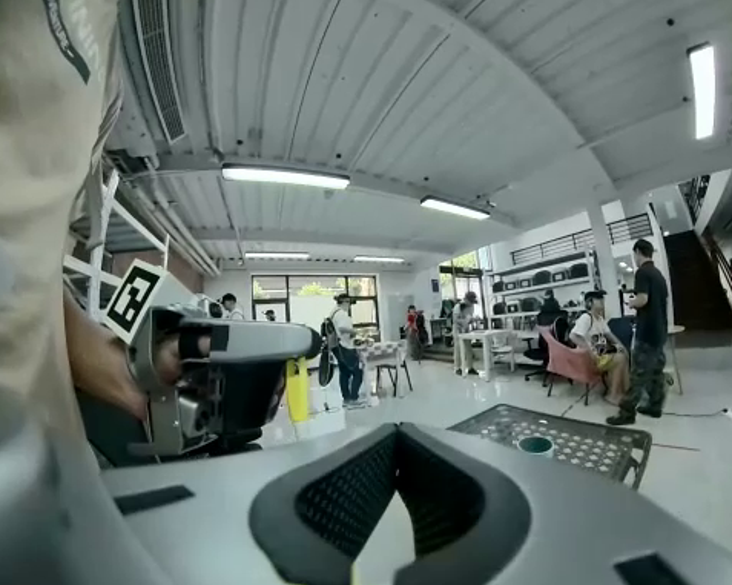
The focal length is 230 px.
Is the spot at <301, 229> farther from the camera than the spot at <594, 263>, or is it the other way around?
The spot at <301, 229>, it's more distant.
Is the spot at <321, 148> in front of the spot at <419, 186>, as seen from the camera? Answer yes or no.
yes
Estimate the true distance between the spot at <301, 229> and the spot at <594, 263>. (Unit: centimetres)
Roughly 497 centimeters in a straight line.
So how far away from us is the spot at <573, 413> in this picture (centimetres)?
Maybe 151 centimeters.
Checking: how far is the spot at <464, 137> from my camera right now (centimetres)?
I'd estimate 203 centimeters.
